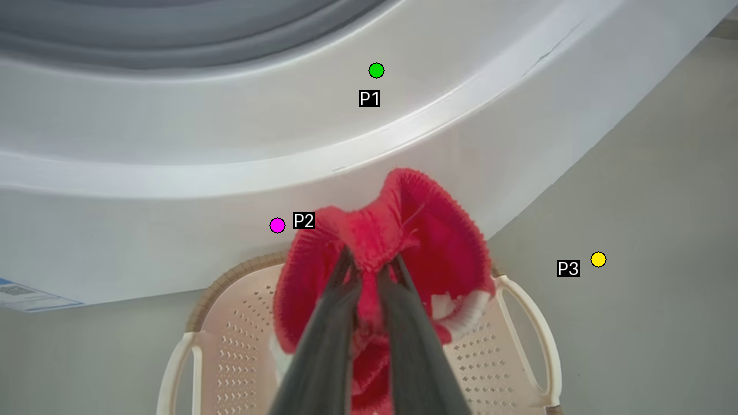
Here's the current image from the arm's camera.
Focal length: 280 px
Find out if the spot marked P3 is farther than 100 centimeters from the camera no
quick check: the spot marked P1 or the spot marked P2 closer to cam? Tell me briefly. The spot marked P1 is closer.
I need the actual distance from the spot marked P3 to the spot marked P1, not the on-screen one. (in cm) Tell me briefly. Just about 52.8 centimeters.
